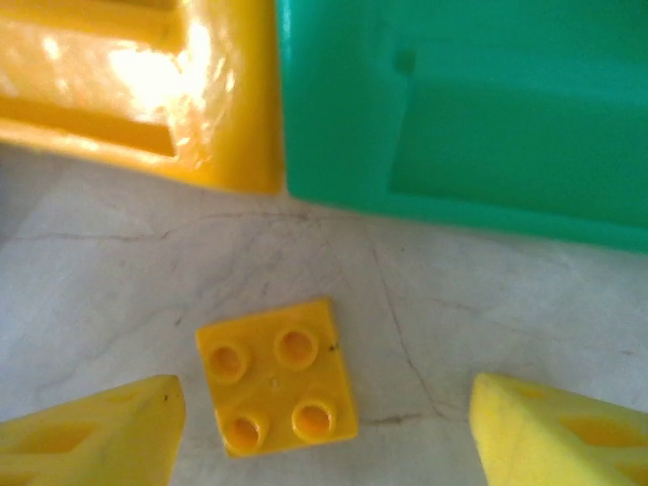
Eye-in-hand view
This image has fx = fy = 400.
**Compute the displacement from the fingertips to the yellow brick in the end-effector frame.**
0.011 m left / 0.007 m up / 0.002 m back

